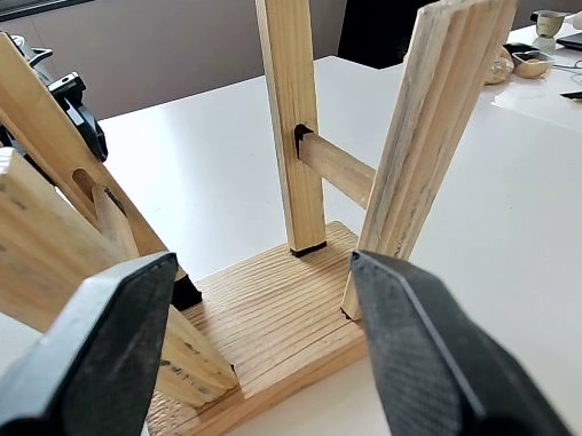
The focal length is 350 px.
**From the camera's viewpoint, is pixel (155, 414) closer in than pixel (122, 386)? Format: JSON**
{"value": false}

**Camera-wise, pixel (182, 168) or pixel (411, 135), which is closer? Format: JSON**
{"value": "pixel (411, 135)"}

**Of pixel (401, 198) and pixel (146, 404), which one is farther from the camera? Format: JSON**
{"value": "pixel (401, 198)"}

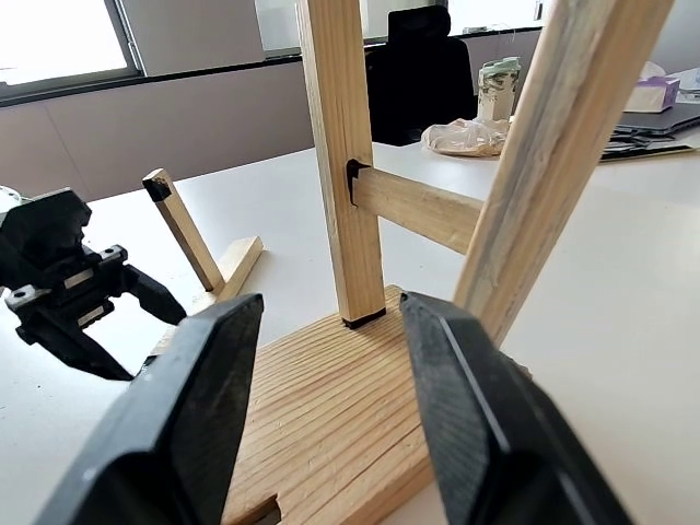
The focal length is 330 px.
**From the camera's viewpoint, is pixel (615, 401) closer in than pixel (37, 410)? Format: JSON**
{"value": true}

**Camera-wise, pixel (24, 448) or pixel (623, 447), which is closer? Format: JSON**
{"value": "pixel (623, 447)"}

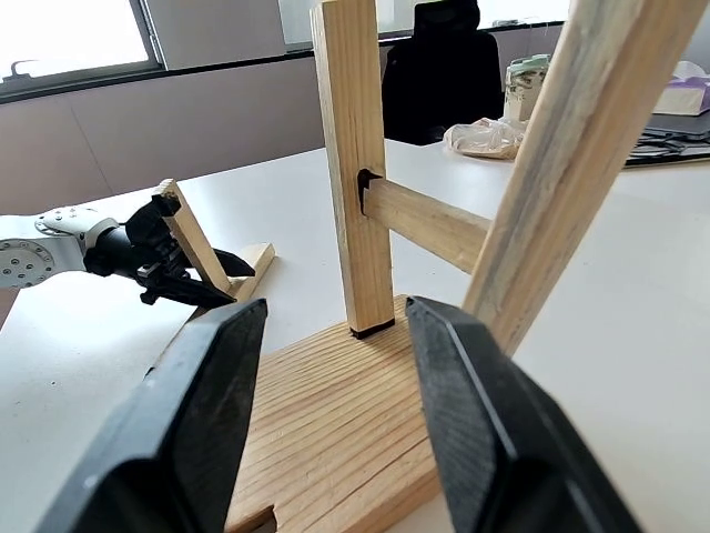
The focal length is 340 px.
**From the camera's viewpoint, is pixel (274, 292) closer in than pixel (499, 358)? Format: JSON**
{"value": false}

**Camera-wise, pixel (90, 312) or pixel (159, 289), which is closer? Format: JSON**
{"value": "pixel (159, 289)"}

